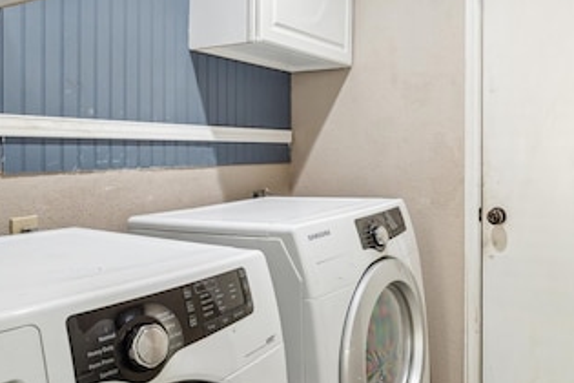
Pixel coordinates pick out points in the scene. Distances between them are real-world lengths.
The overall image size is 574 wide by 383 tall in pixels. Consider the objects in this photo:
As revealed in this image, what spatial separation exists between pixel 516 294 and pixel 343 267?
0.89 m

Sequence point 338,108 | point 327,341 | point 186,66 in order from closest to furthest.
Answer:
1. point 327,341
2. point 186,66
3. point 338,108

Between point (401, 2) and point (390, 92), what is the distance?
38 centimetres

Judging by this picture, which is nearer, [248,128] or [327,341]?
[327,341]

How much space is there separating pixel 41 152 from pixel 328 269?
2.85 ft

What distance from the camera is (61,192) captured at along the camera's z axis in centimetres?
160

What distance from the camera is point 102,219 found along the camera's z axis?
1705 millimetres

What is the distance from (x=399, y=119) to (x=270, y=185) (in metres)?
0.64

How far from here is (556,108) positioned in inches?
67.9

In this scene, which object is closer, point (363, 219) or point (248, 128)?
point (363, 219)

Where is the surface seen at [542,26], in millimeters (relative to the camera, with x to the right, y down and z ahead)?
(937, -605, 1736)

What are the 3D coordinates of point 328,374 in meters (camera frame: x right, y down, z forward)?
(0.11, 0.44, 1.29)

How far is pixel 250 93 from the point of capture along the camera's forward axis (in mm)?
2208

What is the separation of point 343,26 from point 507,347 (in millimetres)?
1449

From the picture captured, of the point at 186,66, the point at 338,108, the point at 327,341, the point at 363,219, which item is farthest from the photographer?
the point at 338,108

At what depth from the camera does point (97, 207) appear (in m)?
1.69

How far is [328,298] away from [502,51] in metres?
1.19

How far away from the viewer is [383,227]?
1.60 m

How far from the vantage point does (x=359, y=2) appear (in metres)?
2.18

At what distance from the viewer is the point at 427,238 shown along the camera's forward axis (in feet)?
6.79

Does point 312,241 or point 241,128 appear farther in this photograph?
point 241,128

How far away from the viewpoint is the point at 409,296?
1.72m

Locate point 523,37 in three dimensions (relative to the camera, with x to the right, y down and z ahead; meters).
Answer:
(0.89, -0.57, 1.78)
